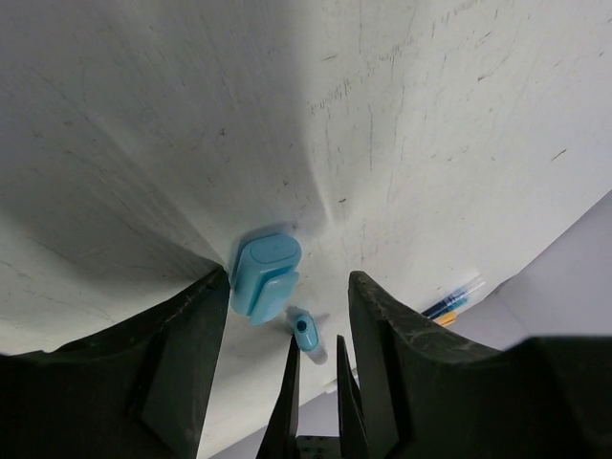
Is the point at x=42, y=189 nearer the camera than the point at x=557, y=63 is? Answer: yes
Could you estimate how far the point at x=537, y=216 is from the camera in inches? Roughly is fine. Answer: 13
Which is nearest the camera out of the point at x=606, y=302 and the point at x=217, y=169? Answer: point at x=217, y=169
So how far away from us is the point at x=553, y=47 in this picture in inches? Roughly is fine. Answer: 5
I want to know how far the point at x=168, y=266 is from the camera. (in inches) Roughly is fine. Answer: 5
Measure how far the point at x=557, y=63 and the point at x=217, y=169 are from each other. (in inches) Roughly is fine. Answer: 5
